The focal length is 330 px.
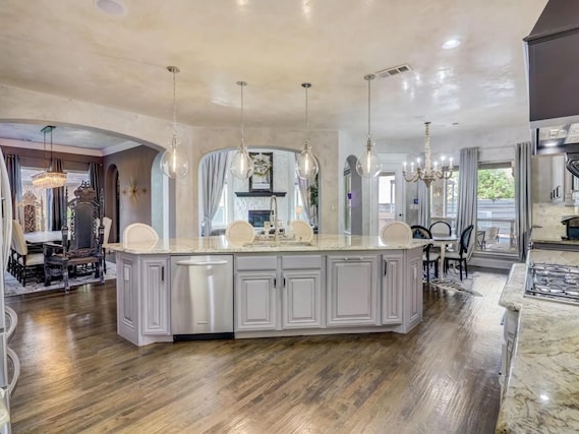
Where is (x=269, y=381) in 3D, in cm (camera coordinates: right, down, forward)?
(-15, 125, 255)

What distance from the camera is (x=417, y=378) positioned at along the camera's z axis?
2569 mm

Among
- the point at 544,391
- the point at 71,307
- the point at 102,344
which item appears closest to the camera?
the point at 544,391

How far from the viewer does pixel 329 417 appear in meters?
2.11

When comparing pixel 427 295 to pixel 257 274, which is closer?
pixel 257 274

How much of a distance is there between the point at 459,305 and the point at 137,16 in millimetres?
4749

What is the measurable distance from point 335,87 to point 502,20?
6.32 feet

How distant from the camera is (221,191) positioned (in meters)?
9.28

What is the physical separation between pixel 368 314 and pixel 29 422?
2.77 metres

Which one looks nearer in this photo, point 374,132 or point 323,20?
point 323,20

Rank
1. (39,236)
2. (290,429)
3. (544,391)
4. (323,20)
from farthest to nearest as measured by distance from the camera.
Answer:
1. (39,236)
2. (323,20)
3. (290,429)
4. (544,391)

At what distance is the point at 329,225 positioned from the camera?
21.5ft

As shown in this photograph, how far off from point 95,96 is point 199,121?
168cm

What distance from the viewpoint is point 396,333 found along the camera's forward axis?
11.4ft

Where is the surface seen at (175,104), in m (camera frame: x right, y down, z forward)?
(-1.64, -1.63, 4.87)

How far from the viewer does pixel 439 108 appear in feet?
16.8

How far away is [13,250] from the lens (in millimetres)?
6226

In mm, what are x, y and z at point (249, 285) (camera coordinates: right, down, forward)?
(-392, 677, 3338)

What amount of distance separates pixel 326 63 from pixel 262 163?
6.37m

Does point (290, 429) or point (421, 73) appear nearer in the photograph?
point (290, 429)

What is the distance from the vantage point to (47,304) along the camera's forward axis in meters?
4.61

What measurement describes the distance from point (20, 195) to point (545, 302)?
9.98 meters

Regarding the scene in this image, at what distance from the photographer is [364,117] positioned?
5.63m
